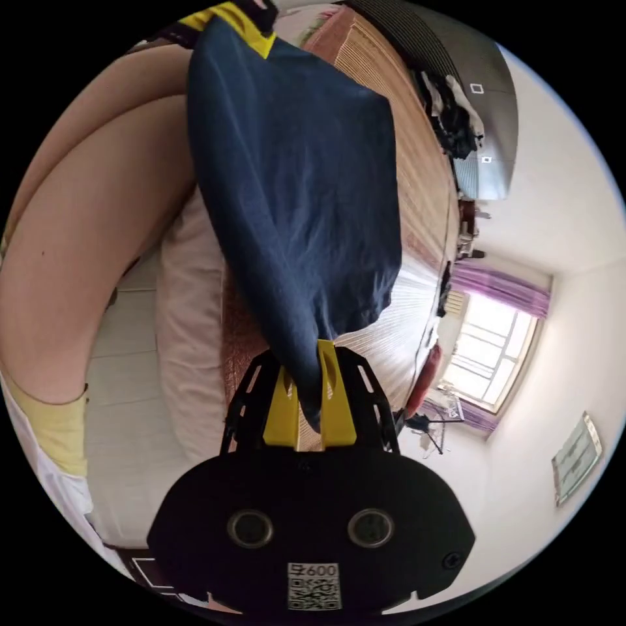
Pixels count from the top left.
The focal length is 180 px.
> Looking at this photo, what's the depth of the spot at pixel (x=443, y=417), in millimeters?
2511 millimeters
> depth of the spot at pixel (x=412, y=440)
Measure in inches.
111.2 inches
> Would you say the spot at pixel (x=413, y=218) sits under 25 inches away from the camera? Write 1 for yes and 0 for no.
1
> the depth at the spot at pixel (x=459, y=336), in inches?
131.2 inches
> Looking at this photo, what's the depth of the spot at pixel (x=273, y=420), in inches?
2.6 inches
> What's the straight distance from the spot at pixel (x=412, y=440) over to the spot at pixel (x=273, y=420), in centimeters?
408.0 centimeters
